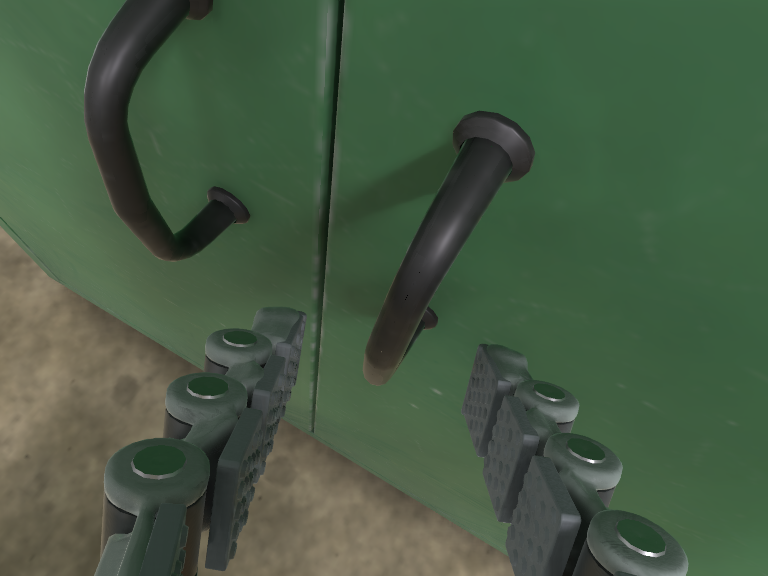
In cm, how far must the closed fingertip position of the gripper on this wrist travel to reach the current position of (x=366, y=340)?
15.6

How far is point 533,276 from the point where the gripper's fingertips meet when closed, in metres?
0.062

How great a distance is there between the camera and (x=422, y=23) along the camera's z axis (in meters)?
0.123

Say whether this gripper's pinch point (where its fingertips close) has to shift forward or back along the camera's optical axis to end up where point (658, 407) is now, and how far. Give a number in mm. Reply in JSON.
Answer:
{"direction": "forward", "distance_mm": 56}

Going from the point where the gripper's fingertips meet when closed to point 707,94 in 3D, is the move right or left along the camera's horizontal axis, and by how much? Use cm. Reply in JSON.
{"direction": "right", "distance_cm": 5.7}

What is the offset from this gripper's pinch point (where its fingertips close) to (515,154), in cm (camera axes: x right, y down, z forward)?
(3.0, -5.8, -1.3)

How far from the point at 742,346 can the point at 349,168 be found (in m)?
0.122

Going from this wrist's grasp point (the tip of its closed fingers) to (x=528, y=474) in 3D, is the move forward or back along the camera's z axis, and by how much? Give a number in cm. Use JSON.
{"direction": "back", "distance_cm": 3.6}

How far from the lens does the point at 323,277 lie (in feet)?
0.916

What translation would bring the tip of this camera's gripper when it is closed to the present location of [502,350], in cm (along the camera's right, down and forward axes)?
(3.1, -1.0, 1.0)

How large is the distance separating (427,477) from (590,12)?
0.464 m

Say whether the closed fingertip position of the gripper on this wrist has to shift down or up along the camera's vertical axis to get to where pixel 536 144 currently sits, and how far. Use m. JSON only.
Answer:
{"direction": "up", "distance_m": 0.060}

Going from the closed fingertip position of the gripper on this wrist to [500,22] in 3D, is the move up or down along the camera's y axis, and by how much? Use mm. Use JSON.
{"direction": "up", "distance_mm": 79}

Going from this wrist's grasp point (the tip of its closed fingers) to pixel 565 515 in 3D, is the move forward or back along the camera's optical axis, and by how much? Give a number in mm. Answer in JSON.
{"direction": "back", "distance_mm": 51}

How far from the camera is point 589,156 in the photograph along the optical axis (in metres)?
0.129

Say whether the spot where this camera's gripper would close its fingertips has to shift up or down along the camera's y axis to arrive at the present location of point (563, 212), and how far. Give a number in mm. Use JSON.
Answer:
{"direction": "up", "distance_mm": 46}

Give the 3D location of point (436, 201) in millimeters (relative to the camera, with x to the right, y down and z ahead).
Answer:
(12, -20, 134)

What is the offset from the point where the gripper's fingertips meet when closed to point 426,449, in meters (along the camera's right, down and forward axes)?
(0.031, 0.093, 0.283)

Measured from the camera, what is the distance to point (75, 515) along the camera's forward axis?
640 mm

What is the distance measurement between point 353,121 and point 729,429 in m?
0.157
